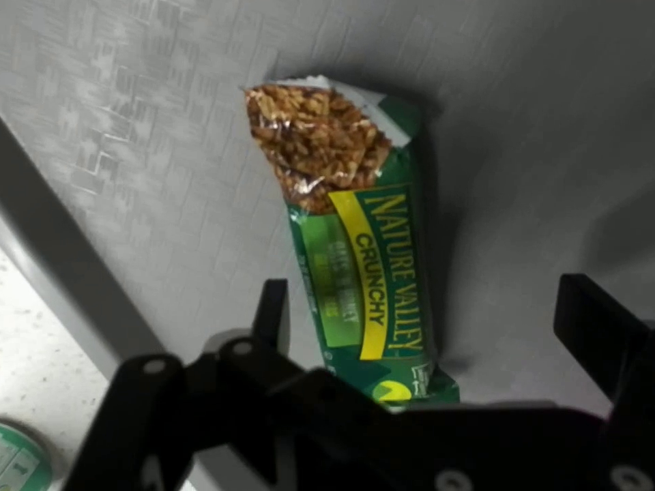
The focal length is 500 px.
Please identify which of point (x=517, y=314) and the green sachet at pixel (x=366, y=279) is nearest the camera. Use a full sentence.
In the depth comparison of point (x=517, y=314) and the green sachet at pixel (x=366, y=279), the closer one is the green sachet at pixel (x=366, y=279).
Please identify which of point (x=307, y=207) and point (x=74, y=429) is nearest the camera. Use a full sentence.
In the depth comparison of point (x=307, y=207) and point (x=74, y=429), the closer one is point (x=307, y=207).
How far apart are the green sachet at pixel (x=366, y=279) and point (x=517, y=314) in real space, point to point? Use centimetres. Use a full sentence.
Between the green sachet at pixel (x=366, y=279) and point (x=517, y=314), the distance is 7.4 cm.
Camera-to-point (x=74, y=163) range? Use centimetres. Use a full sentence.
Point (x=74, y=163) lies at roughly 17.5 cm from the camera.
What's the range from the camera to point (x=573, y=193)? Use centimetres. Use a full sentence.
The camera sees point (x=573, y=193) at a depth of 16.8 cm.
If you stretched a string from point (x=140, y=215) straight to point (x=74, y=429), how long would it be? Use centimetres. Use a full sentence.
The distance separating point (x=140, y=215) and point (x=74, y=429) is roughly 12.9 cm.
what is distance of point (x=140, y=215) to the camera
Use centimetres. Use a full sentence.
Point (x=140, y=215) sits 18.2 cm from the camera.
